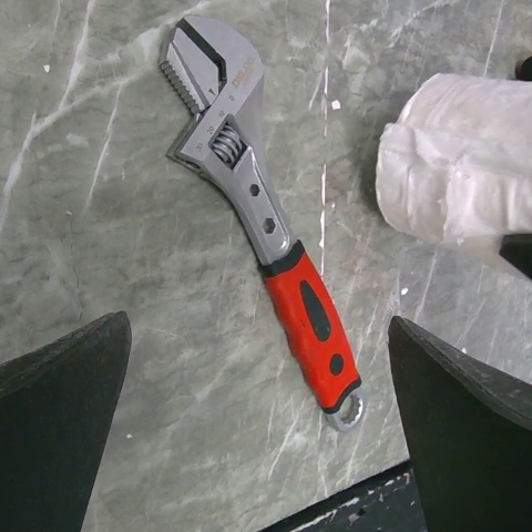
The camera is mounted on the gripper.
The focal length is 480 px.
If the gripper were lined up over the wrench seen at x=211, y=61 but meant to reach the red handle seen at x=306, y=309, which way should it shift in the image, left or right?
right
Were the wrench seen at x=211, y=61 swapped with the red handle seen at x=306, y=309, would the wrench seen at x=211, y=61 move toward the left side of the frame?
no
